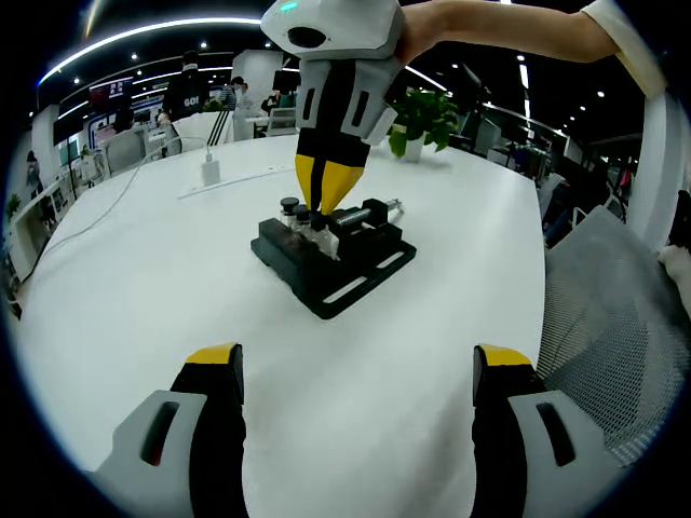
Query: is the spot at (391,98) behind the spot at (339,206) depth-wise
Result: No
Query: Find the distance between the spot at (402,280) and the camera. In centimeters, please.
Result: About 23 centimeters
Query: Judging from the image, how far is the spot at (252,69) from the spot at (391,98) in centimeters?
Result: About 614 centimeters
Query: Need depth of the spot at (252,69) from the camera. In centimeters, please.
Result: About 378 centimeters
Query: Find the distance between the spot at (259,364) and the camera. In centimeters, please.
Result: About 14 centimeters
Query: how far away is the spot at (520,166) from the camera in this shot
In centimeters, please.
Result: About 354 centimeters
